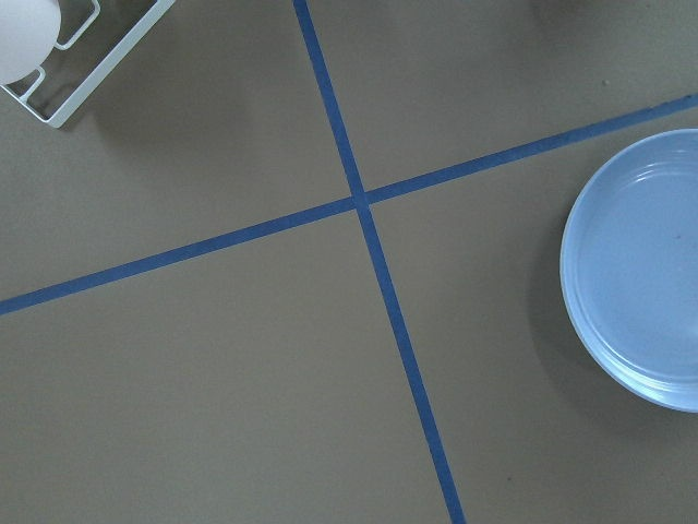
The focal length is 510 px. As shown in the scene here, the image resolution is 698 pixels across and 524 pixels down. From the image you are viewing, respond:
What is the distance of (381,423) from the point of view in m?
0.374

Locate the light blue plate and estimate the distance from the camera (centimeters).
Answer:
[644, 273], 38.0 centimeters

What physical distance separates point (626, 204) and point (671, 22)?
149 millimetres

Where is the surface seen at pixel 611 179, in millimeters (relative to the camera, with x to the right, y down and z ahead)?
(191, -62, 369)

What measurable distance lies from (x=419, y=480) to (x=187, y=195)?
0.272m

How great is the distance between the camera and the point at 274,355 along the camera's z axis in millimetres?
376

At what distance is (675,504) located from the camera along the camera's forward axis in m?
0.374

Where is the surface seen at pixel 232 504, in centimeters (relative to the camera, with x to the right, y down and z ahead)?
(-8.5, 17.5, 37.1)

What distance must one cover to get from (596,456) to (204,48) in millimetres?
424

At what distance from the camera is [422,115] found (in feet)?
1.262

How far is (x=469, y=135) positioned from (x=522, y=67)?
0.068 metres

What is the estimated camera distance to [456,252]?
0.381 meters

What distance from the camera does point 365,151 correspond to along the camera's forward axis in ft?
1.256

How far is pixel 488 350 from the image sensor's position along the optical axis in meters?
0.378

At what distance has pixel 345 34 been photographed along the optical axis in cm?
38.7
